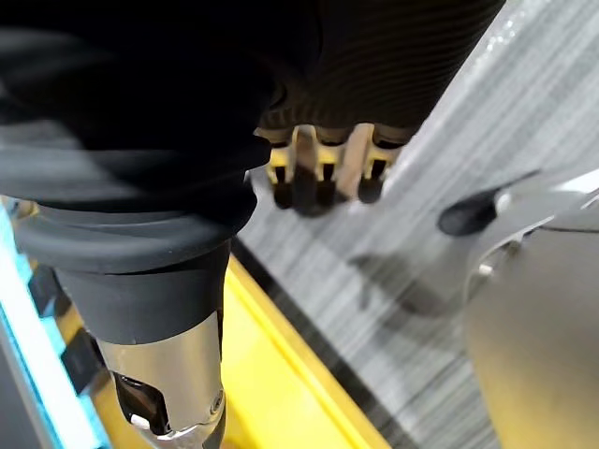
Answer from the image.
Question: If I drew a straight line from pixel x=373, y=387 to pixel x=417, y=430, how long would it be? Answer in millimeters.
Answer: About 103 millimeters.

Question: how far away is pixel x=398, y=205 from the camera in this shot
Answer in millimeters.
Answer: About 544 millimeters.

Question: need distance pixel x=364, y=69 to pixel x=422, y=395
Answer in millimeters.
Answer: About 612 millimeters.

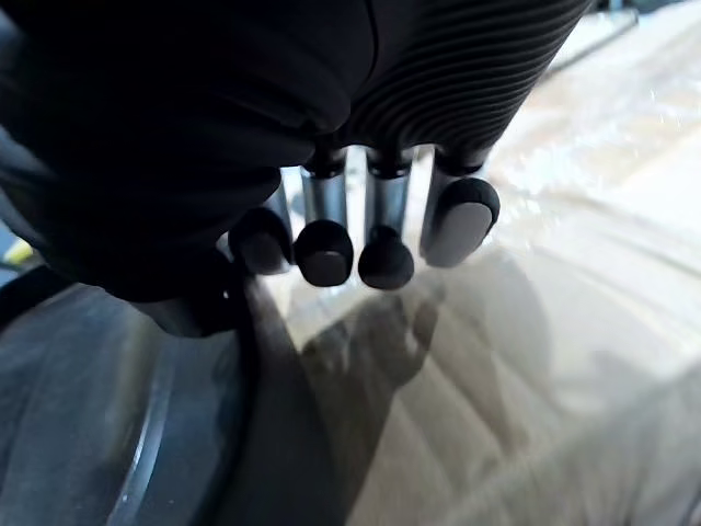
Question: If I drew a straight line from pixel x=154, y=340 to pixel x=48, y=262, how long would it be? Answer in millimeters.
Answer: About 134 millimeters.

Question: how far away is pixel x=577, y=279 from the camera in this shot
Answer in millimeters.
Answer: About 123 millimeters.

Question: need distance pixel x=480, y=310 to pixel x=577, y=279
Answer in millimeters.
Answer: About 36 millimeters.

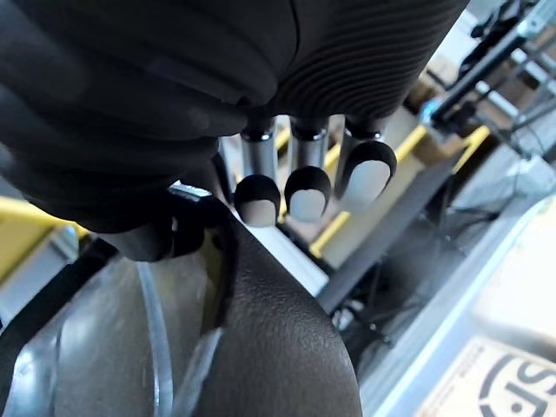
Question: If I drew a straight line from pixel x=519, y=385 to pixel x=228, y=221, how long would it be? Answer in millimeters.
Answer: About 249 millimeters.

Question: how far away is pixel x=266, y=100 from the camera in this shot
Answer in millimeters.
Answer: About 64 millimeters.

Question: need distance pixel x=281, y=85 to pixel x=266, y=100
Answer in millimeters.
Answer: About 7 millimeters.

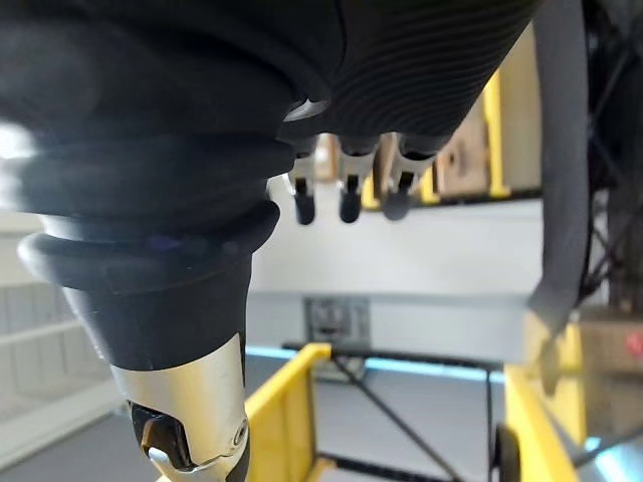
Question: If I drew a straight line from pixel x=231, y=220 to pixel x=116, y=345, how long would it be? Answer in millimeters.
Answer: About 36 millimeters.

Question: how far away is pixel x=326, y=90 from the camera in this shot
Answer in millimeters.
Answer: About 63 millimeters.

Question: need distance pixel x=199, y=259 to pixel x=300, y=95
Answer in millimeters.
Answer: About 39 millimeters.

